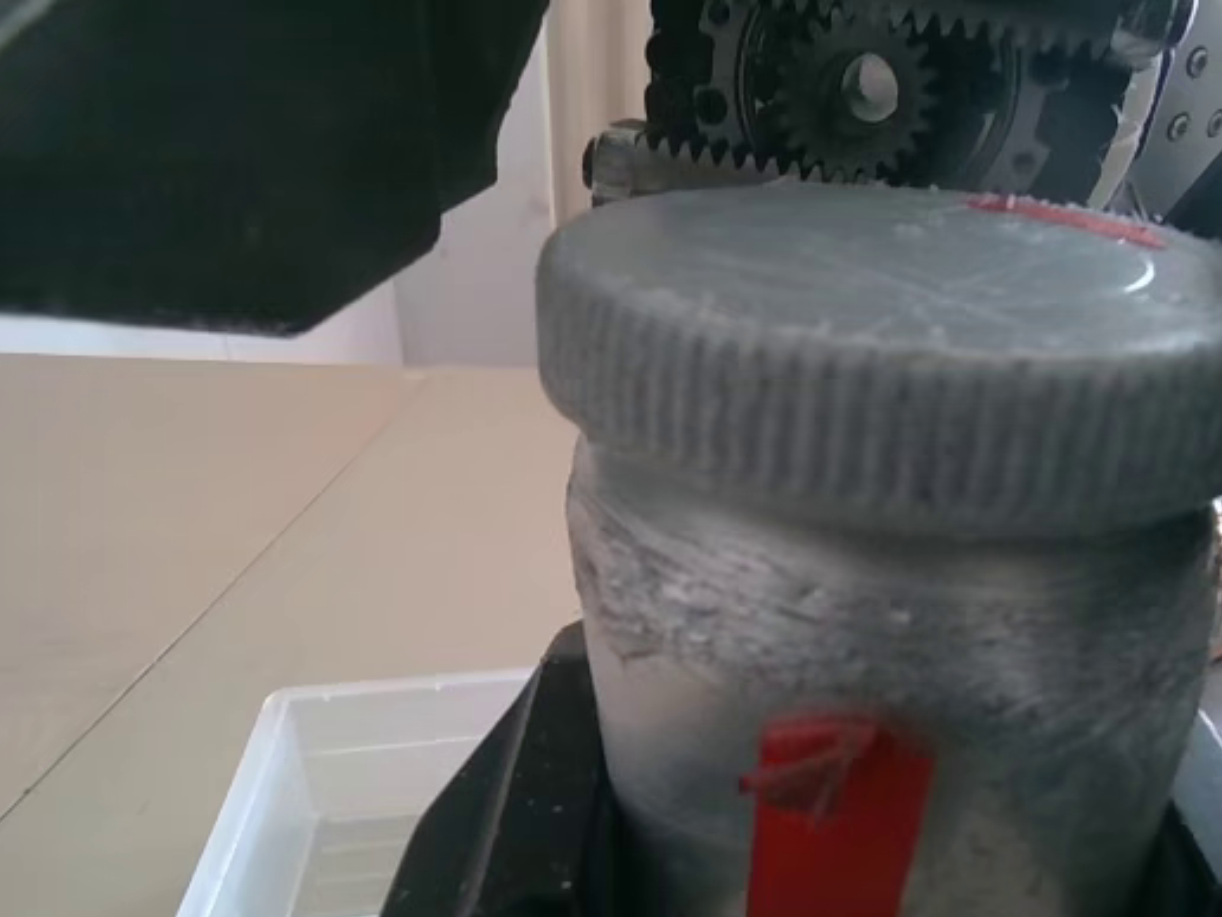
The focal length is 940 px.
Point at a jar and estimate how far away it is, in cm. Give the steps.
Location: (894, 759)
Endpoints: (588, 656), (1206, 656)
Apparent size = 1206 - 588 = 618 px
True size ≈ 4.0 cm
Depth = focal length × true size / apparent size = 940 × 4.0 / 618 = 6.1 cm
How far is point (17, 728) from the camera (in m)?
0.334
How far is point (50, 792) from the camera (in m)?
0.305
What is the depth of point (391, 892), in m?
0.061
